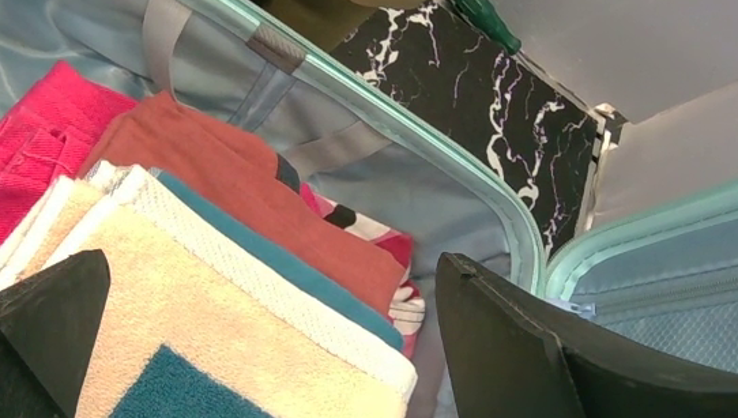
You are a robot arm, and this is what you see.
**Question:** In this picture, how far from the camera is the cream-and-teal towel near (225, 406)? A rough figure will do.
**Answer:** about 0.23 m

**Question:** In this picture, how far from the camera is the surface at (290, 241)? A rough figure will do.
**Answer:** about 0.31 m

**Question:** Which object has the greater depth, the surface at (71, 191) or the surface at (601, 316)?
**Answer:** the surface at (601, 316)

